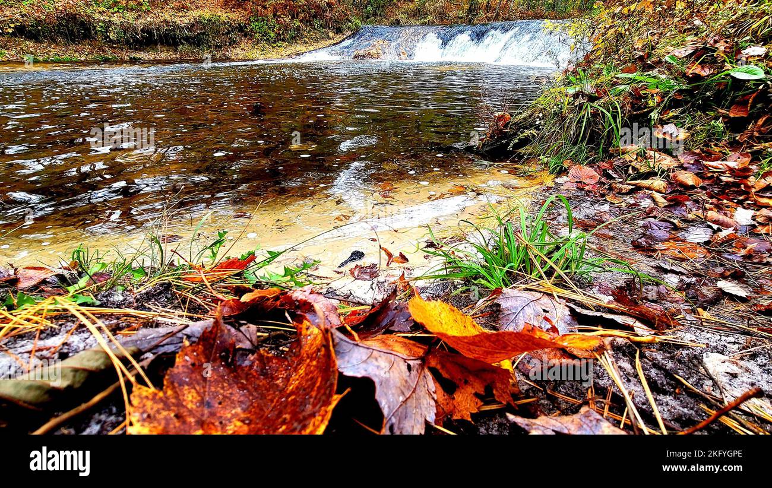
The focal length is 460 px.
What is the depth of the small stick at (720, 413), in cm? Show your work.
Edge pixels: (680, 434), (761, 389)
True span ≈ 5.9 cm
Span in pixels = √((761 - 680)² + (434 - 389)²) = 93 px
Depth = focal length · true span / span in pixels = 460 · 5.9 / 93 = 29.2 cm
